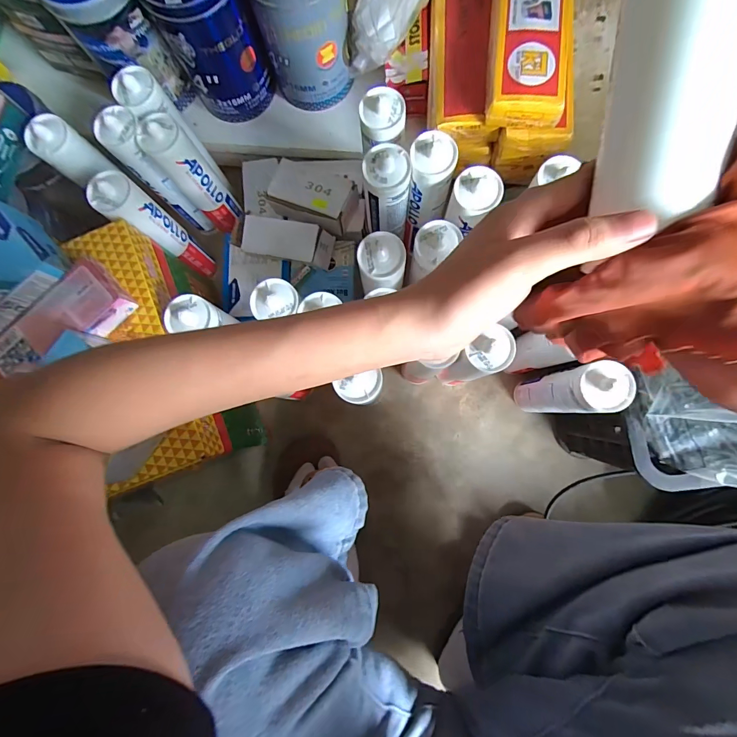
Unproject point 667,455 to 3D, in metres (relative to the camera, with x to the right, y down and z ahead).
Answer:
(0.293, 0.085, 0.365)

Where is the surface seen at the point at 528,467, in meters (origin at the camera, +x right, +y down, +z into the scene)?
(0.231, 0.143, 0.537)

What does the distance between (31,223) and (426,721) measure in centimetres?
60.6

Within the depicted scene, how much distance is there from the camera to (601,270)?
170mm

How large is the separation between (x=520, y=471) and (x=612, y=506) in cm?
14.1

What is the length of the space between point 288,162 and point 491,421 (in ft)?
1.529

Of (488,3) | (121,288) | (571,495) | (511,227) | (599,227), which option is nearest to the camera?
(599,227)

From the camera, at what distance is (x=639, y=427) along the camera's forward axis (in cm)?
36.7

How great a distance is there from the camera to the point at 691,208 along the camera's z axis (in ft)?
0.519

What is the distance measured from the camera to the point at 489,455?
1.792ft

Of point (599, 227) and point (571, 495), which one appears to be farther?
point (571, 495)

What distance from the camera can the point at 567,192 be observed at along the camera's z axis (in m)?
0.188

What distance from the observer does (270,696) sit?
0.481 feet

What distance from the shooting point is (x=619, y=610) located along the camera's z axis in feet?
0.869

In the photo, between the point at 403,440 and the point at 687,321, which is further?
the point at 403,440

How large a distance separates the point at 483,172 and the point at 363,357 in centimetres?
29.3

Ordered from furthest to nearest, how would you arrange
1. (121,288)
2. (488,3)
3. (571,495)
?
(571,495) → (488,3) → (121,288)

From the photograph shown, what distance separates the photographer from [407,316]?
181 millimetres

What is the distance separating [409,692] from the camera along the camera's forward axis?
340 millimetres

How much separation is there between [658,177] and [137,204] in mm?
463

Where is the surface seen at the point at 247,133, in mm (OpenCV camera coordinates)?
(-187, -364, 576)

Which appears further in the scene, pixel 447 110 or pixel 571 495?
pixel 571 495

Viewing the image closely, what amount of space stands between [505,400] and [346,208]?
357 mm
